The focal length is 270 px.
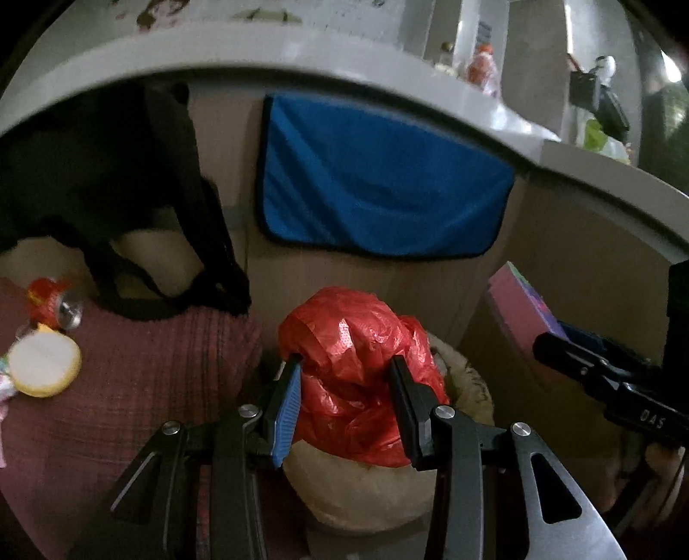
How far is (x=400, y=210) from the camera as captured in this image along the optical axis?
0.310m

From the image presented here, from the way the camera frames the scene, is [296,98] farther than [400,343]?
Yes

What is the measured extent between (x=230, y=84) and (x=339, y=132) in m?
0.132

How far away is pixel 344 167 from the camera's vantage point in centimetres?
26.7

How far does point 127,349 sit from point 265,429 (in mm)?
264

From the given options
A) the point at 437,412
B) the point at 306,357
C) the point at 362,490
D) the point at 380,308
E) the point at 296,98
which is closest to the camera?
the point at 437,412

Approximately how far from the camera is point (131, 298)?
25.9 centimetres

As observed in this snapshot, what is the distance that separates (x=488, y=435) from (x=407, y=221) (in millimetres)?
290

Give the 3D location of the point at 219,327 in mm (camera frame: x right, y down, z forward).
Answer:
(-147, 43, 285)

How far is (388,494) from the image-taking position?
15.7 cm

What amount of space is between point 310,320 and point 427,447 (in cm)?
6.9

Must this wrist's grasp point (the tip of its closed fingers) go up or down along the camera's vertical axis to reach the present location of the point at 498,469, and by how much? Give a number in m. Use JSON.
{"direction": "down", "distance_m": 0.021}

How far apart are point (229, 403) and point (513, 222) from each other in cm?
48.9

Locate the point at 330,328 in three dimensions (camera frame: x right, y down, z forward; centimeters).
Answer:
(-0.6, 1.6, 10.9)

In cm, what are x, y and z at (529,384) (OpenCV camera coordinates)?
(31.0, 15.6, 34.5)

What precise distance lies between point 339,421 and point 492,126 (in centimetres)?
37.0

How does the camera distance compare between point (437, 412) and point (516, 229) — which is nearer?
point (437, 412)

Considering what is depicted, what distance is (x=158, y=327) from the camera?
25.7 centimetres

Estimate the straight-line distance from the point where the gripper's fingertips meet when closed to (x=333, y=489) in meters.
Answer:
0.123

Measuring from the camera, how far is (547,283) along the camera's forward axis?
33.1 centimetres

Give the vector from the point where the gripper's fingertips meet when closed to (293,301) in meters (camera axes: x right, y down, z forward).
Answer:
(-0.068, -0.020, 0.219)

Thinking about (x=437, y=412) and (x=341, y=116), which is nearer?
(x=437, y=412)

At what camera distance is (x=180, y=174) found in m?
0.175

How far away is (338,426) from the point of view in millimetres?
109

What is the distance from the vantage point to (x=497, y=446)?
0.060 m

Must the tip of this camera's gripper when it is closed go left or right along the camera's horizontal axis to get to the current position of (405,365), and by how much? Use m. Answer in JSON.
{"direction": "right", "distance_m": 0.025}

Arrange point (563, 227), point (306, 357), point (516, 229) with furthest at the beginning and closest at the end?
point (516, 229) → point (563, 227) → point (306, 357)
